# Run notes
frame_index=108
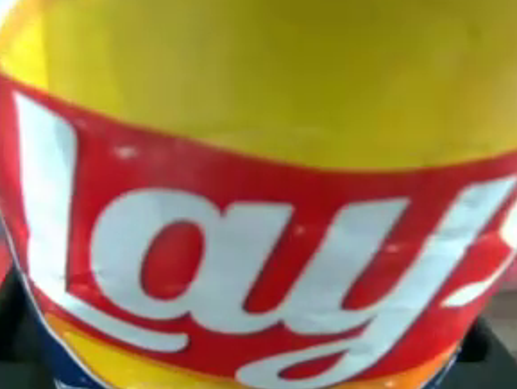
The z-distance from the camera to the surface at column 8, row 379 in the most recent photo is 79 millimetres.
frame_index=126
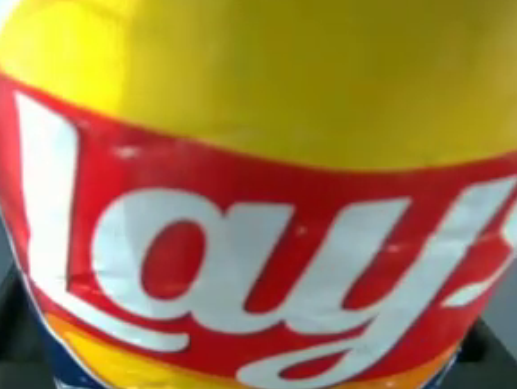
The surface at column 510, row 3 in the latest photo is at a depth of 42 millimetres.
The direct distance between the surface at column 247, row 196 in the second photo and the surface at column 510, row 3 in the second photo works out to 23 millimetres.
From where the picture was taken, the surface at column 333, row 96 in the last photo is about 44 millimetres away.
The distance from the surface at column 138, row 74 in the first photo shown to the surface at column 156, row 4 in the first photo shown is 5 millimetres.
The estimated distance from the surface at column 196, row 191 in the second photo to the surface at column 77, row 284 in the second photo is 18 millimetres.
